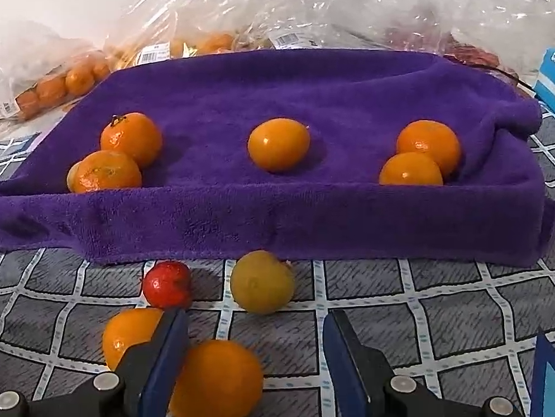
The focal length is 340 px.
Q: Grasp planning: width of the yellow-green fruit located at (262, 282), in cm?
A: Around 2.8cm, I'd say.
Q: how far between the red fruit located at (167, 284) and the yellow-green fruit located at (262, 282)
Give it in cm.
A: About 4.1cm.
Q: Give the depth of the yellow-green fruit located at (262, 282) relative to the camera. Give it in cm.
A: The camera is 13.9cm from the yellow-green fruit located at (262, 282).
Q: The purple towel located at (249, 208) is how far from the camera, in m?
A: The camera is 0.152m from the purple towel located at (249, 208).
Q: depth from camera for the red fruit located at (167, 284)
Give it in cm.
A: I'd say 14.4cm.
